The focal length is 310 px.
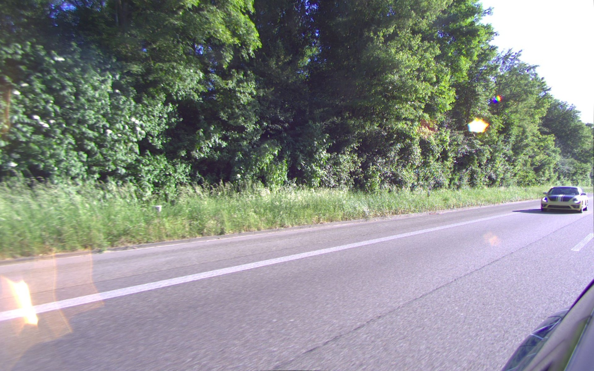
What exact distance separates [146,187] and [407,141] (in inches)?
724

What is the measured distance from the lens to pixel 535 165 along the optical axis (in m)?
44.2

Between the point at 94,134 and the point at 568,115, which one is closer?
the point at 94,134

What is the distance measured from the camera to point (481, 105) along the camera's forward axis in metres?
30.8

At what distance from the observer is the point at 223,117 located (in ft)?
42.2

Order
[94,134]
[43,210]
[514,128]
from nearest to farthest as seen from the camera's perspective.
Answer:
[43,210], [94,134], [514,128]

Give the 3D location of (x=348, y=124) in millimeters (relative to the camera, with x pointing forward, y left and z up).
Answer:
(16707, -3024, 3015)

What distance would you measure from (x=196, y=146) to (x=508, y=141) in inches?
1561

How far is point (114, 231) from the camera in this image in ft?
23.3

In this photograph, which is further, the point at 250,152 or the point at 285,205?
the point at 250,152

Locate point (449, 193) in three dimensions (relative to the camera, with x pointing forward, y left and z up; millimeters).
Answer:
(23788, -12114, -826)

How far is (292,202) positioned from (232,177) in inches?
115

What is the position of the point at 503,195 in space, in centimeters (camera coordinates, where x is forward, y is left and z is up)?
(2522, -1729, -106)

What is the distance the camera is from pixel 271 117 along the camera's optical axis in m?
14.3

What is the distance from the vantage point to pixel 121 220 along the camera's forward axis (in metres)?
7.21

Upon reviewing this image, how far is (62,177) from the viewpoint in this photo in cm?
849

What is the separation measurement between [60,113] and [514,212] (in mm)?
19738

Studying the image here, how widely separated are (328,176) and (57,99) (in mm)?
11878

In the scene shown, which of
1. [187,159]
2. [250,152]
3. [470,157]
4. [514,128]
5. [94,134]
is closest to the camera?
[94,134]

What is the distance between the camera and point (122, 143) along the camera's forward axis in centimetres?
987

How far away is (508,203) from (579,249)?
18.3 m

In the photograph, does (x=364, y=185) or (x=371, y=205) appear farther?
(x=364, y=185)

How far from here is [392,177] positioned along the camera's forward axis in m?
21.1
